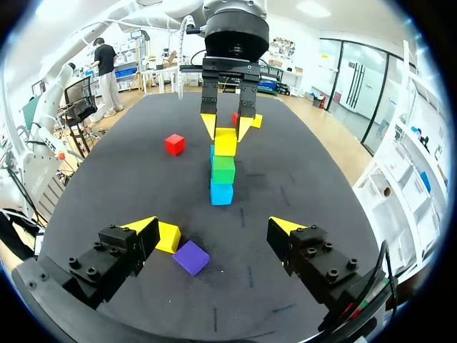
depth reading for the red cube located at (x=175, y=143) (millimeters) ... 290
estimated width of the yellow cube located at (x=226, y=136) (millimeters) ... 29
more distant of the yellow cube located at (x=226, y=136) / the purple cube located at (x=193, y=259) ... yellow cube
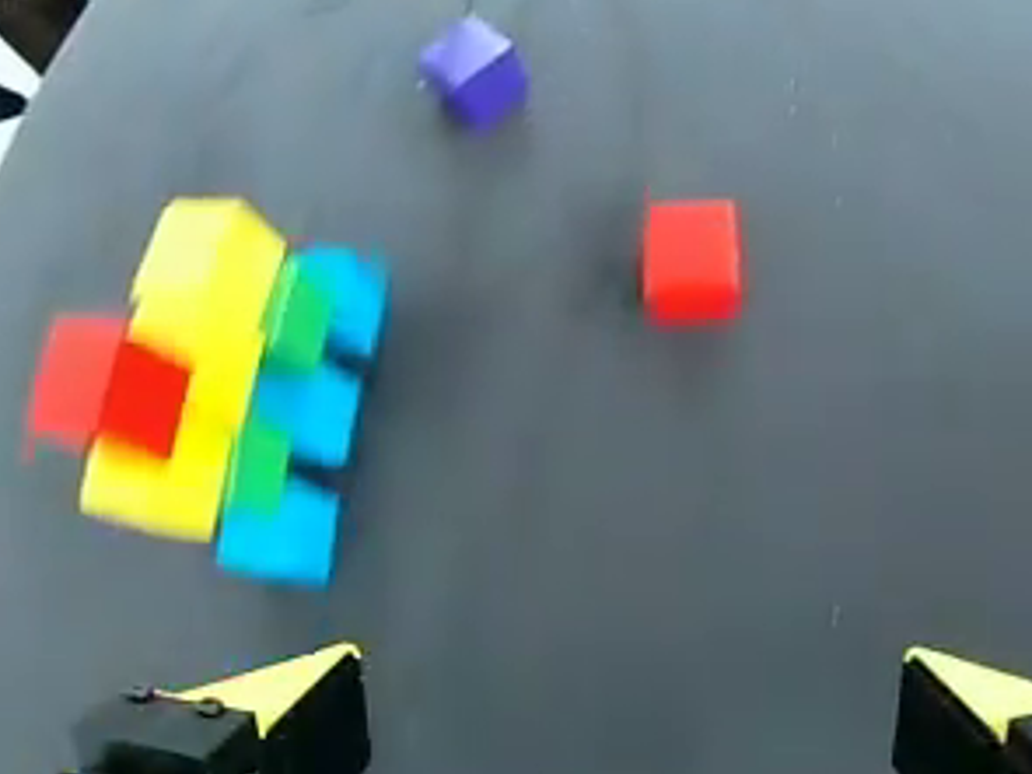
depth reading for the red cube located at (x=690, y=243) (millimeters) ... 231
estimated width of the red cube located at (x=690, y=243) (millimeters) ... 30
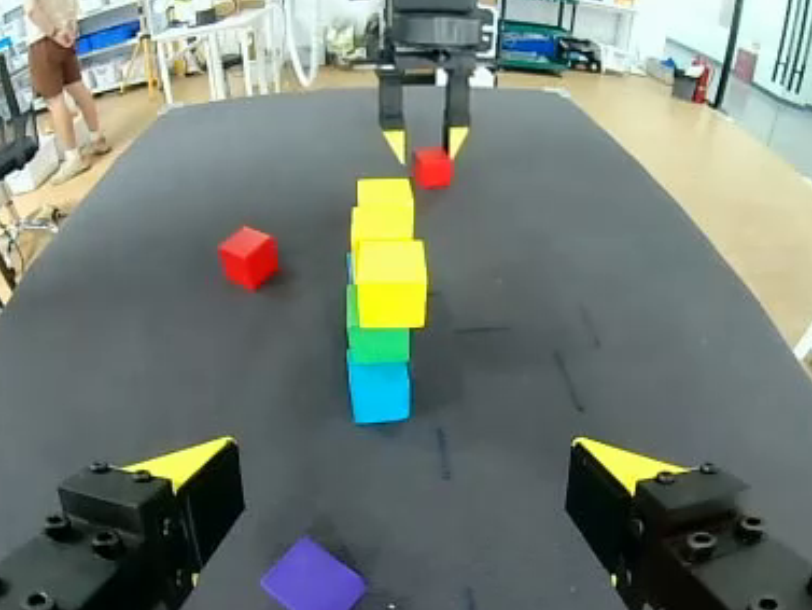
depth reading for the red cube located at (x=246, y=253) (millimeters) ... 305
